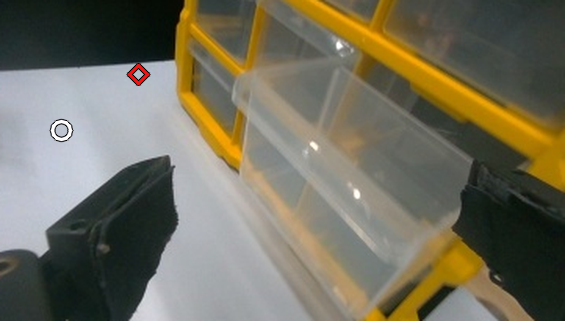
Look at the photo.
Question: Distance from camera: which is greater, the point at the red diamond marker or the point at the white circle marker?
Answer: point at the red diamond marker

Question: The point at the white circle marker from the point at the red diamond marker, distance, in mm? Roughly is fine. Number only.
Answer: 162

